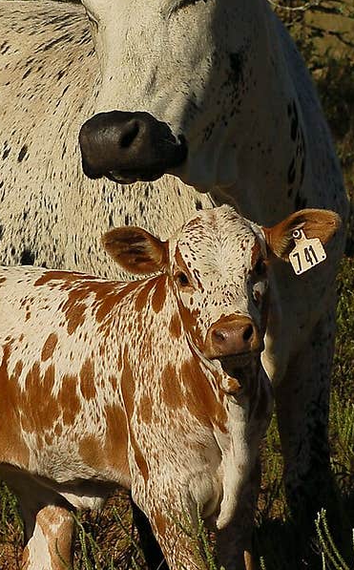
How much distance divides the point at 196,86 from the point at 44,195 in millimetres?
1843

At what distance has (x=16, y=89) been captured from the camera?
1147 cm

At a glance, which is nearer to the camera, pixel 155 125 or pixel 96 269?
pixel 155 125

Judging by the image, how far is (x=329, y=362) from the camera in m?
10.3

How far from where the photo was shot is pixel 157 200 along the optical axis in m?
9.73

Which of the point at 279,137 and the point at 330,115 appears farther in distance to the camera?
the point at 330,115

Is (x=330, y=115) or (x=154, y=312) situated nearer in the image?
(x=154, y=312)

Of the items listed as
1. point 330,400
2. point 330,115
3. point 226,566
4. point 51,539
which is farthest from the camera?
point 330,115

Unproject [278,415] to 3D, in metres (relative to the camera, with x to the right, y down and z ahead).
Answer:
(0.34, 0.44, 10.17)

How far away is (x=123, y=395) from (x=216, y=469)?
0.48m

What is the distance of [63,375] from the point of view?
27.3 feet

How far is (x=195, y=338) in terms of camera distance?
738cm

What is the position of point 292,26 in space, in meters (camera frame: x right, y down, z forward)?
(0.71, -1.60, 18.85)

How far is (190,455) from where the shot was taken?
7.63m

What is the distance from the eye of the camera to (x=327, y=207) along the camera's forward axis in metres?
10.5

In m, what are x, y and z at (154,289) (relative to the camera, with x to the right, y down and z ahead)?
(-0.06, 0.01, 8.13)

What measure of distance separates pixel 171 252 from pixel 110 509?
15.0ft

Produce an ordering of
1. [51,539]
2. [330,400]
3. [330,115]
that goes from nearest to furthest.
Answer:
[51,539] → [330,400] → [330,115]

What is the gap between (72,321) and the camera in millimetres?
8489

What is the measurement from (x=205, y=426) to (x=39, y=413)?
90cm

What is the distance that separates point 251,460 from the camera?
300 inches

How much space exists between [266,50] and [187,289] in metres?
2.45

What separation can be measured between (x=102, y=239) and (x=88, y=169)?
0.30m
